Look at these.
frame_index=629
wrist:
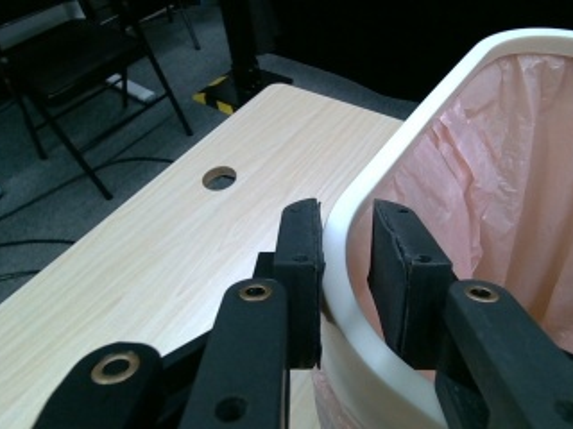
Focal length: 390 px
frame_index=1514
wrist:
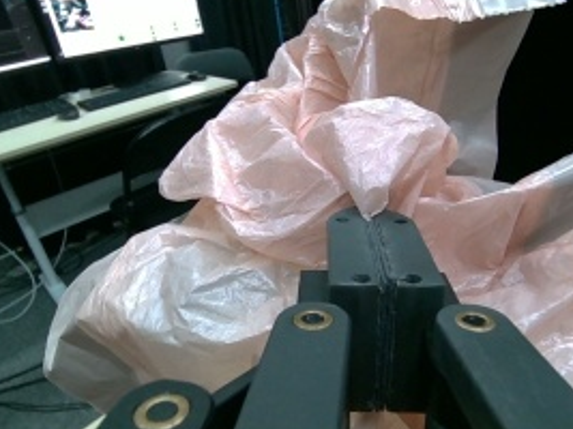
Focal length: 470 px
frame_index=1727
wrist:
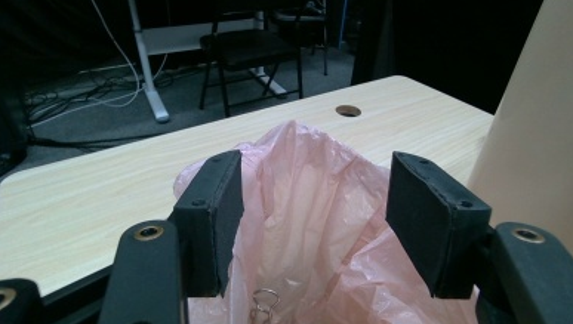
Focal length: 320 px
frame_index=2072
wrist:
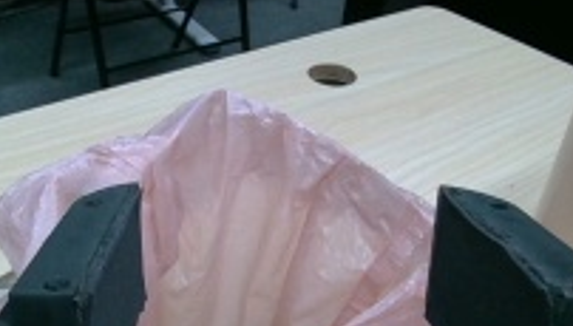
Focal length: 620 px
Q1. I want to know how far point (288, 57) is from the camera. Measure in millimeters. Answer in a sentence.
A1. The range from the camera to point (288, 57) is 664 mm.

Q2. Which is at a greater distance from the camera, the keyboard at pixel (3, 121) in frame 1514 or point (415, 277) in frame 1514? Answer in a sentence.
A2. Seen from the camera, of the keyboard at pixel (3, 121) in frame 1514 and point (415, 277) in frame 1514 the further one is the keyboard at pixel (3, 121) in frame 1514.

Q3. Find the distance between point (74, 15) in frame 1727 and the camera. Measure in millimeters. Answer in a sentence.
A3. Point (74, 15) in frame 1727 lies at roughly 1802 mm from the camera.

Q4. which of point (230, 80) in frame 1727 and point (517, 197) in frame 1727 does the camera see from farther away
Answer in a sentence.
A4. Of point (230, 80) in frame 1727 and point (517, 197) in frame 1727, the more remote from the camera is point (230, 80) in frame 1727.

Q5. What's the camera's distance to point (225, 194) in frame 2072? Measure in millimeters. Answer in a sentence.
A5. Point (225, 194) in frame 2072 is at a depth of 250 mm.

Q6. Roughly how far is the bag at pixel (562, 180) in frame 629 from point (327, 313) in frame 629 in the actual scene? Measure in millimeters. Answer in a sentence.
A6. Between the bag at pixel (562, 180) in frame 629 and point (327, 313) in frame 629, the distance is 154 mm.

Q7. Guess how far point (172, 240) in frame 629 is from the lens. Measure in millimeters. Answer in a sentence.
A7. The range from the camera to point (172, 240) in frame 629 is 502 mm.

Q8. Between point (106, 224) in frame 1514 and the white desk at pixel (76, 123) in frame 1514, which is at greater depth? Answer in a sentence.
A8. When point (106, 224) in frame 1514 and the white desk at pixel (76, 123) in frame 1514 are compared by camera distance, the farther is point (106, 224) in frame 1514.

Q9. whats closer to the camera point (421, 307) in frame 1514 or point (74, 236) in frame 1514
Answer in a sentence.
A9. Of point (421, 307) in frame 1514 and point (74, 236) in frame 1514, the one in front from the camera's view is point (421, 307) in frame 1514.

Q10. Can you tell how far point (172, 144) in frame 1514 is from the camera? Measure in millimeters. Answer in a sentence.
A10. The estimated depth of point (172, 144) in frame 1514 from the camera is 1528 mm.

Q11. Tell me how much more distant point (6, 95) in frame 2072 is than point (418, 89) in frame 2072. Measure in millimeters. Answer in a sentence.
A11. How much farther point (6, 95) in frame 2072 is than point (418, 89) in frame 2072 from the camera: 1114 mm.

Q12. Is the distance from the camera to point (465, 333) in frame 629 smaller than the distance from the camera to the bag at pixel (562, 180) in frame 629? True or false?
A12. True.

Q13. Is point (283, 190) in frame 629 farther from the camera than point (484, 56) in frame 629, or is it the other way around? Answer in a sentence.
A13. Of point (283, 190) in frame 629 and point (484, 56) in frame 629, the more remote from the camera is point (283, 190) in frame 629.

